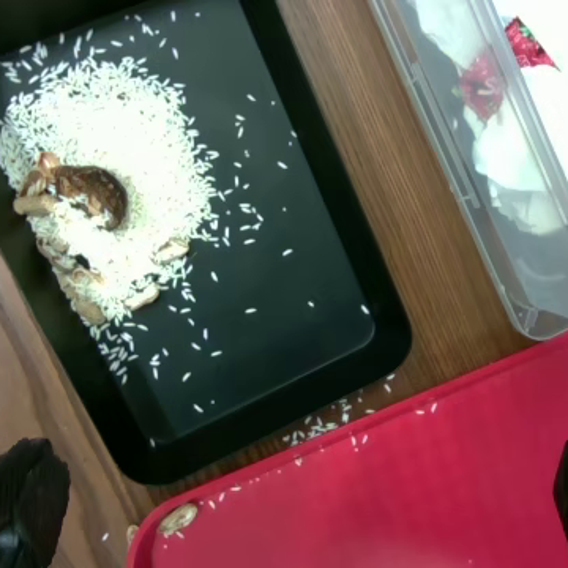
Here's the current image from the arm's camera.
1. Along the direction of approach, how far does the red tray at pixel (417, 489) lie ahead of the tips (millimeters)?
About 193 millimeters.
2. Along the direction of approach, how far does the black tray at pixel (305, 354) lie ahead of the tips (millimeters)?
About 214 millimeters.
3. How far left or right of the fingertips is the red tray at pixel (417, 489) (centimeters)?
About 7.6 centimeters right.
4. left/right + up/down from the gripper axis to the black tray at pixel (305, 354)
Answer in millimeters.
Shift 4 millimeters left and 118 millimeters down.
